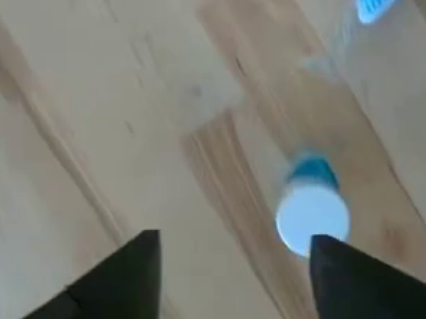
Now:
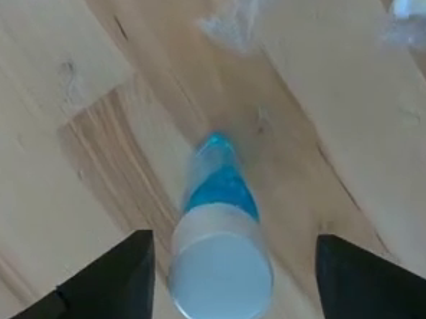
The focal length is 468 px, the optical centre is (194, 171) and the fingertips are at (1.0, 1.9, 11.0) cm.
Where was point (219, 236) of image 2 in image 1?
[312, 188]
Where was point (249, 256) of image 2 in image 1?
[333, 201]
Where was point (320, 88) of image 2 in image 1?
[392, 117]
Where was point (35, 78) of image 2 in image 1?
[170, 97]
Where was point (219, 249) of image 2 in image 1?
[312, 194]
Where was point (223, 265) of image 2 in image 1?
[314, 203]
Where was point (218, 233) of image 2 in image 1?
[311, 187]
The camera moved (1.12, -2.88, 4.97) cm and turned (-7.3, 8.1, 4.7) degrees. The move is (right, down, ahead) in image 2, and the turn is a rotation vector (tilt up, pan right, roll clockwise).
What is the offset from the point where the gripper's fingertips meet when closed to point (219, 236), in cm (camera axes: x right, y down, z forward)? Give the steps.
In image 1: (312, 188)
Lens distortion: small
With the camera's turn undone = (312, 188) rotated by (7.3, -8.1, -4.7) degrees = (243, 122)
Parallax in y = 122 − 236 = -114 px
Pixels from centre = 122 − 171 = -49 px
Depth = (focal length × move down − pixels from centre × move ahead) ÷ parallax = (468 × (-2.88) − (-49) × 4.97) ÷ (-114) = (-1347.84 − (-243.53)) ÷ (-114) = -1104.31 ÷ (-114) = 9.7 cm
Right of the camera = (x − centre x) × depth ÷ focal length = (219 − 194) × 9.7 ÷ 468 = 0.5 cm
Down from the camera = (y − centre y) × depth ÷ focal length = (236 − 171) × 9.7 ÷ 468 = 1.3 cm
Offset = (right, down, depth) − fingertips = (0.5, 1.3, 9.7) − (1.0, 1.9, 11.0) = (-0.5, -0.6, -1.3) cm
Would closing now pinch that exact spot? yes
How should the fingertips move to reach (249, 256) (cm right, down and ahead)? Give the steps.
In image 1: (333, 201)
Lens distortion: small
With the camera's turn undone = (333, 201) rotated by (7.3, -8.1, -4.7) degrees = (263, 133)
Parallax in y = 133 − 256 = -123 px
Pixels from centre = 133 − 171 = -38 px
Depth = (focal length × move down − pixels from centre × move ahead) ÷ parallax = (468 × (-2.88) − (-38) × 4.97) ÷ (-123) = (-1347.84 − (-188.86)) ÷ (-123) = -1158.98 ÷ (-123) = 9.4 cm
Right of the camera = (x − centre x) × depth ÷ focal length = (249 − 194) × 9.4 ÷ 468 = 1.1 cm
Down from the camera = (y − centre y) × depth ÷ focal length = (256 − 171) × 9.4 ÷ 468 = 1.7 cm
Offset = (right, down, depth) − fingertips = (1.1, 1.7, 9.4) − (1.0, 1.9, 11.0) = (0.1, -0.2, -1.6) cm
Would closing now pinch that exact spot? yes
